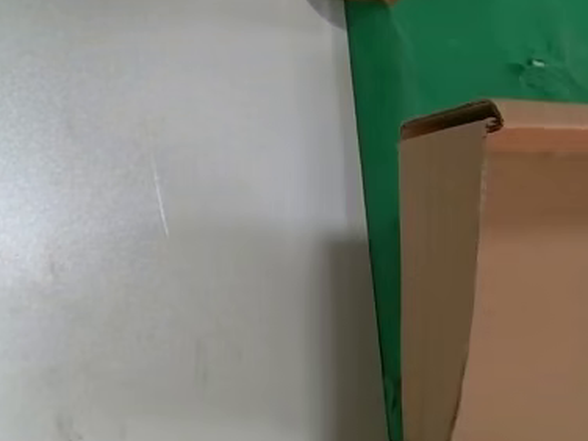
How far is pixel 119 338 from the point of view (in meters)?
0.221

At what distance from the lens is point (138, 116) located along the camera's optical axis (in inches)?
9.64

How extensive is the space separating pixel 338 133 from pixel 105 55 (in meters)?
0.100

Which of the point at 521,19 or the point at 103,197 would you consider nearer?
the point at 103,197

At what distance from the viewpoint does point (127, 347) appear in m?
0.221

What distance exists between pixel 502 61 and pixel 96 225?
0.228m

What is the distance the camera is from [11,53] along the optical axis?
234 mm

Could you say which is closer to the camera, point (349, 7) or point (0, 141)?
point (0, 141)

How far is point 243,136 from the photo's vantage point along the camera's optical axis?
25.9 cm

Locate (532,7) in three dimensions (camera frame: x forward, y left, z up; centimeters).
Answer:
(35.3, -14.1, 12.7)

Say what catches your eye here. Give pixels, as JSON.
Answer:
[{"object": "thin cardboard wall", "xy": [440, 318]}]

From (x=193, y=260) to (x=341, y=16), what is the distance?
0.141 metres

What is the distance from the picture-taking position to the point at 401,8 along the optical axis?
309mm

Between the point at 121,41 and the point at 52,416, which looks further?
the point at 121,41

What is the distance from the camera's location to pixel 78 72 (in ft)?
0.791

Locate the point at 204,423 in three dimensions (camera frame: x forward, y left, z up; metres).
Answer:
(0.225, 0.032, -0.073)

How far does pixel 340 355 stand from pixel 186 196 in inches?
3.49

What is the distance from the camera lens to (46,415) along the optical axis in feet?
0.678
